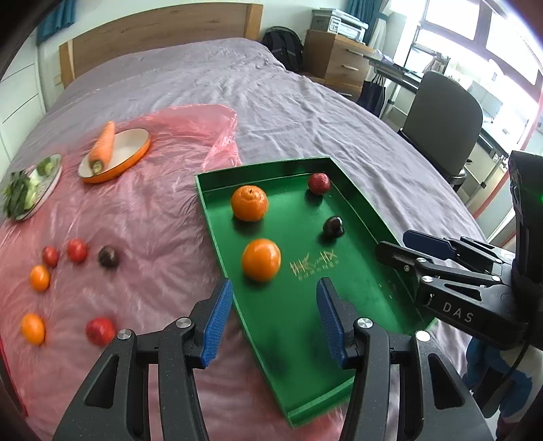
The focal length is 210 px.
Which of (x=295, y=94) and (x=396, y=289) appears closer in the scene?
(x=396, y=289)

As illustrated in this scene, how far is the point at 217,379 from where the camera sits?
15.1cm

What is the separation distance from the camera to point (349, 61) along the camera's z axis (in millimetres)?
1194

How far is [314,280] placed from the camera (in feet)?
0.747

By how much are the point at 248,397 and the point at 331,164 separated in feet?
1.121

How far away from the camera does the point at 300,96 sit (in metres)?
0.585

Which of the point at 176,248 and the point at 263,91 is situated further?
the point at 263,91

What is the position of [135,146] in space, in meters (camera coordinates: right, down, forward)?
(-0.266, -0.162, 0.318)

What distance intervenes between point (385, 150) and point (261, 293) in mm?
454

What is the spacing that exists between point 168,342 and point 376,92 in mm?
1845

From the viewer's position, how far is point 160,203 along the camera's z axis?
9.87 inches

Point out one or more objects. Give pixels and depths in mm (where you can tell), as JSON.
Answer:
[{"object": "orange dish", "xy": [136, 154], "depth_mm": 294}, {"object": "carrot", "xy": [102, 145], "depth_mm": 271}, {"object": "plate", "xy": [56, 179]}, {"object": "pink plastic sheet", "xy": [143, 216], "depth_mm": 234}, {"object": "grey chair", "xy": [445, 115]}]

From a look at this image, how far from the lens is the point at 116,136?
33.6 cm

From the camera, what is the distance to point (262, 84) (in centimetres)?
63.8

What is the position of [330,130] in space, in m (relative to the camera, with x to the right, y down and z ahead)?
(0.141, -0.236, 0.448)

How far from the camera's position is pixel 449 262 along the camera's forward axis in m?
0.259

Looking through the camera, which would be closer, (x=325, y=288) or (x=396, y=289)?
(x=325, y=288)

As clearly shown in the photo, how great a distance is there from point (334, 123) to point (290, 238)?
0.392m
